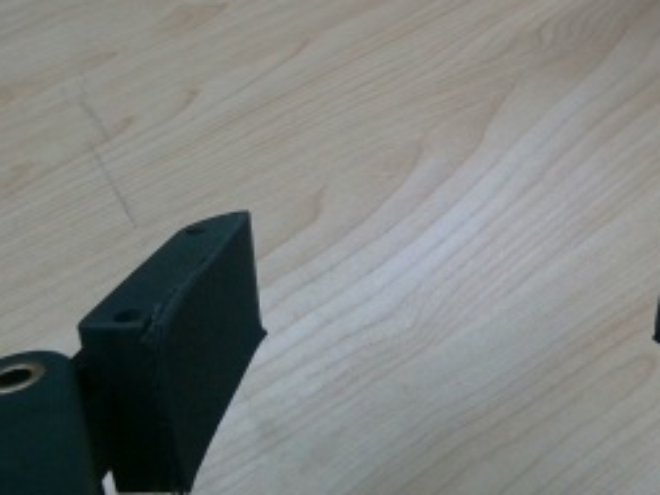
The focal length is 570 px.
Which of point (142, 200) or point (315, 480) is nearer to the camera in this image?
point (315, 480)

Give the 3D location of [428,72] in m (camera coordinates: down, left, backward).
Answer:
(-0.087, -0.049, -0.275)

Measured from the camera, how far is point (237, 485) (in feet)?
0.569

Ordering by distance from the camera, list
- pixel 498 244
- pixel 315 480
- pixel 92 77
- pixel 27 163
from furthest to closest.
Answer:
pixel 92 77, pixel 27 163, pixel 498 244, pixel 315 480

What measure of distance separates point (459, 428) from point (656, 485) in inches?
2.31

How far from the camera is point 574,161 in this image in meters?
0.229

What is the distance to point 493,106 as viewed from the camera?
255 millimetres

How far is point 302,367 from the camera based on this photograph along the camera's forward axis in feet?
0.631

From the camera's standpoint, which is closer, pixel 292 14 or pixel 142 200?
pixel 142 200

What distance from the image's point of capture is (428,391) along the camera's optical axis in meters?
0.181

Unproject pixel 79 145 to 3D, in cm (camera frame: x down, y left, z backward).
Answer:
(-4.6, 11.2, -27.4)

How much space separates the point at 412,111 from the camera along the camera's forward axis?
0.853ft

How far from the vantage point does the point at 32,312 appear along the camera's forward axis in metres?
0.222

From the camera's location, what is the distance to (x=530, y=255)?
20.5cm

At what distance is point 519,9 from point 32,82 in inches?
10.13

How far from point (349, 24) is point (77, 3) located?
164mm

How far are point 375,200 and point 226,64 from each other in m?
0.124

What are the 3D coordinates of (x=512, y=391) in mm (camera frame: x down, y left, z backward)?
(46, -58, -176)

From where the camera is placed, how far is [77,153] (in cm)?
27.1

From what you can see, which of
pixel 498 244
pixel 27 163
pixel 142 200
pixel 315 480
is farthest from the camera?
pixel 27 163

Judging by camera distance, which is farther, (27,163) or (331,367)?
(27,163)

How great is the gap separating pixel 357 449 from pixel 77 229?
14.6 centimetres

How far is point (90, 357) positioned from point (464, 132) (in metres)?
0.205
